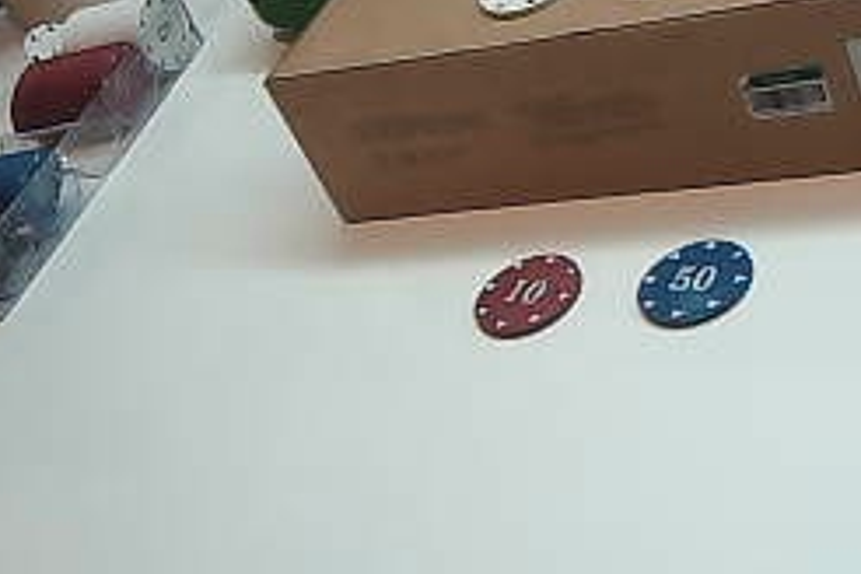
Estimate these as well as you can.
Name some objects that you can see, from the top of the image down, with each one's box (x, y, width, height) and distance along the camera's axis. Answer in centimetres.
1. blue poker chip: [637, 238, 115, 91]; 50.0 cm
2. red poker chip: [476, 252, 108, 88]; 53.0 cm

